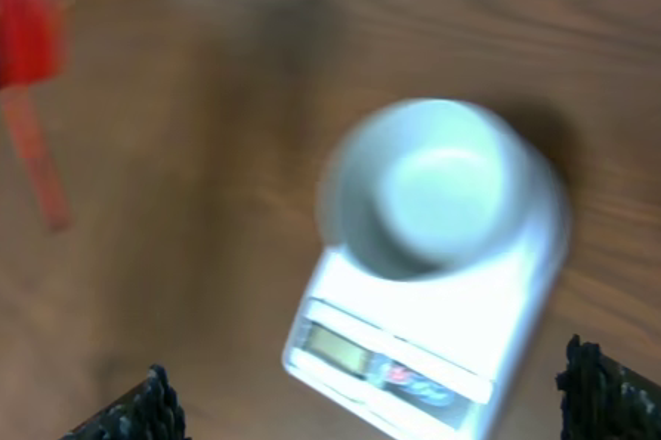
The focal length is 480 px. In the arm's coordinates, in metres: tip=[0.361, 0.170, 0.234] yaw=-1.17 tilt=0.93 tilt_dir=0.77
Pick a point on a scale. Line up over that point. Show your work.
Scale: pixel (407, 346)
Going straight down, the gripper lands at: (527, 434)
Gap right in the image: about -0.067 m
Gap up in the image: about 0.055 m
Image right, in the arm's axes = (cos(yaw), sin(yaw)) = (cos(-1.17), sin(-1.17)) = (0.390, -0.921)
Image up, in the arm's axes = (-sin(yaw), cos(yaw)) = (0.921, 0.390)
Move = gap right * image right + gap up * image up = -0.067 * (0.390, -0.921) + 0.055 * (0.921, 0.390) = (0.025, 0.083) m
Goal = tip + move = (0.361, 0.170) + (0.025, 0.083) = (0.386, 0.253) m
Length of the move = sqrt(0.025^2 + 0.083^2) = 0.087 m
Lined up already (within 0.02 m)? 0.087 >= 0.02, so no
